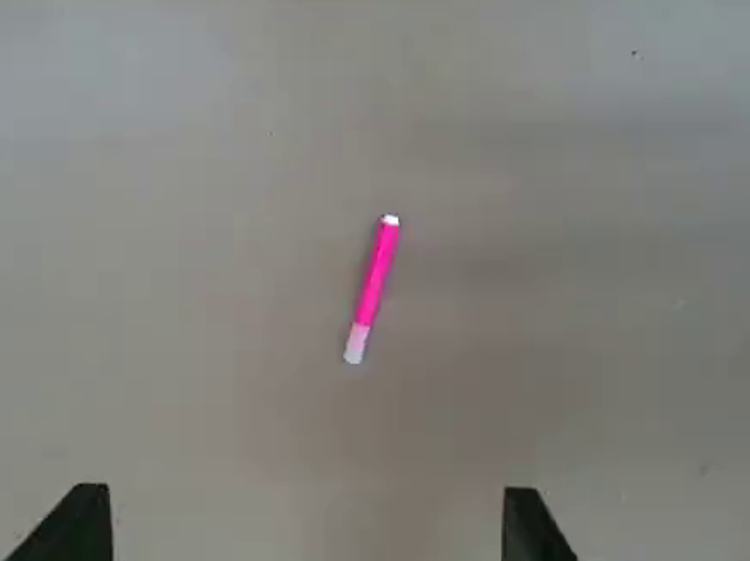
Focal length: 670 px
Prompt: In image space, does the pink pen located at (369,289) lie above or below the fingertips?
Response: above

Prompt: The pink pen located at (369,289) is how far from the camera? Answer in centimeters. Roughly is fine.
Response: 56

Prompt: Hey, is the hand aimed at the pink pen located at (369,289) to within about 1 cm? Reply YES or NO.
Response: NO

